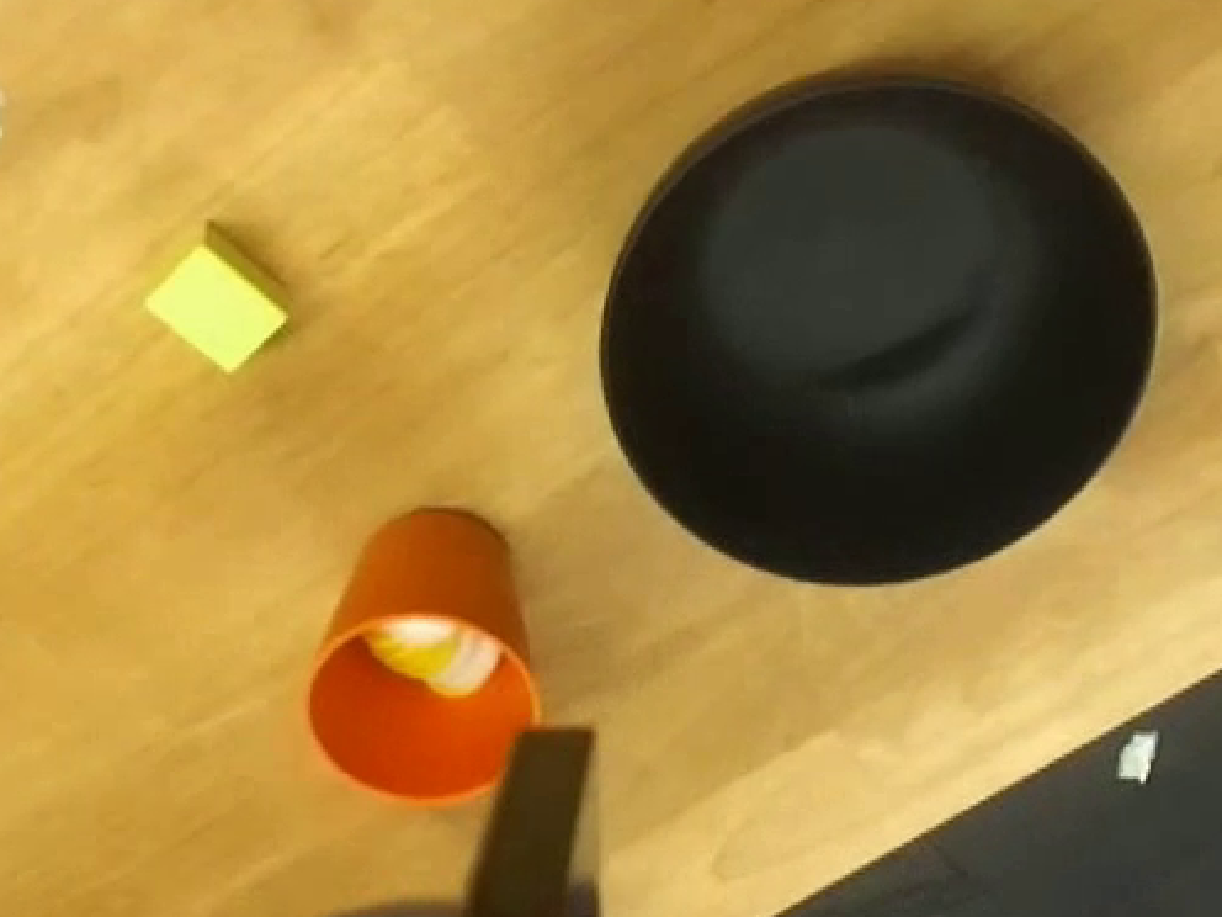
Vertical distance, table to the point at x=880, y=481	1.1 inches
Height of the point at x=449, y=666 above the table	1.5 inches
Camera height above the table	21.8 inches
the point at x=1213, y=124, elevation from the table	0.0 inches
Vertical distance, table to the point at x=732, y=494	1.8 inches
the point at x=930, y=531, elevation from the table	2.0 inches
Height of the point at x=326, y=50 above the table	0.0 inches
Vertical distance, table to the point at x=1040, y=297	0.7 inches
